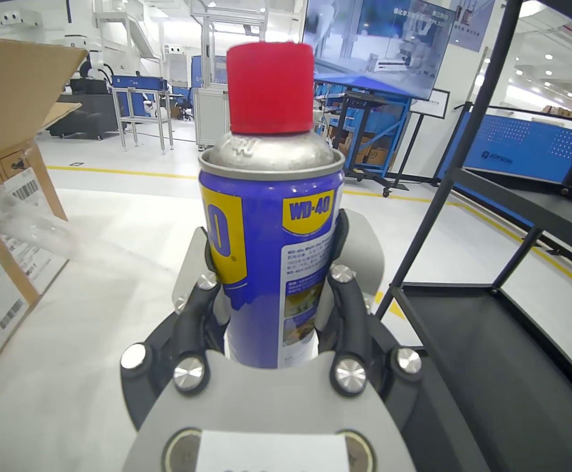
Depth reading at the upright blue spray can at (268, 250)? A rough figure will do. 8cm
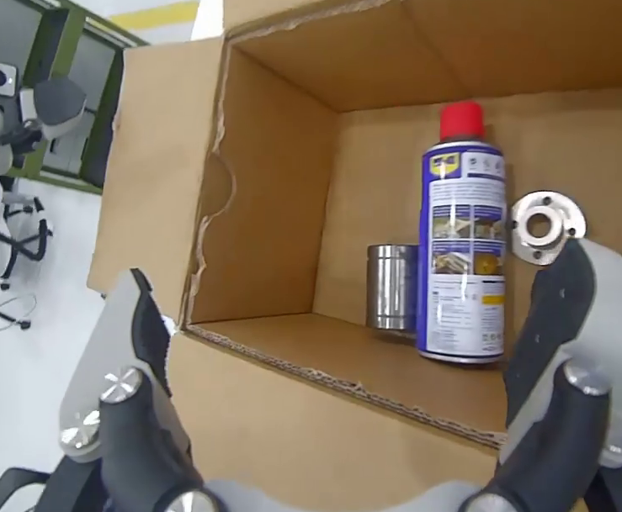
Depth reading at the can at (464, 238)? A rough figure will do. 27cm
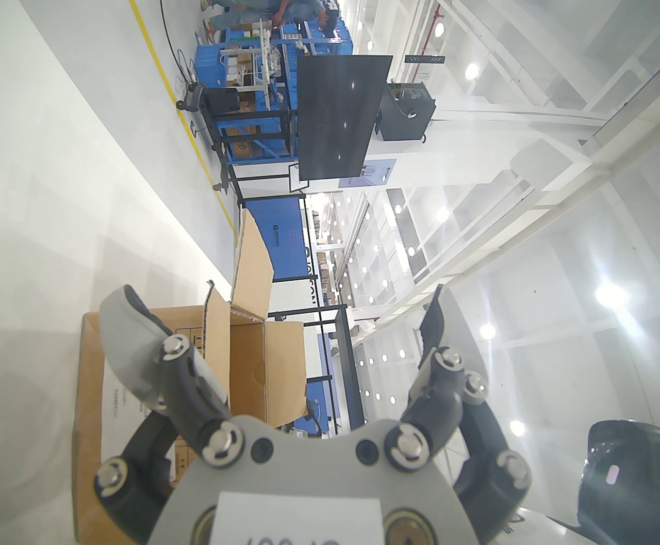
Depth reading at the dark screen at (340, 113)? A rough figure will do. 243cm
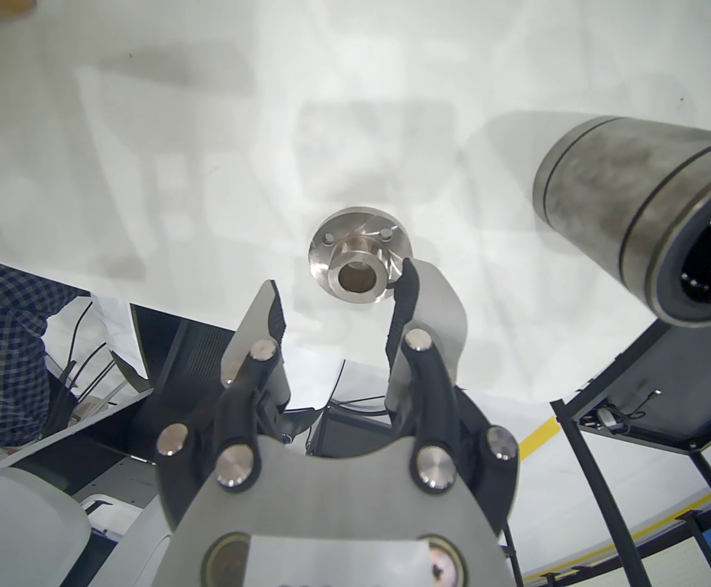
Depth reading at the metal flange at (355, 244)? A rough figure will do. 13cm
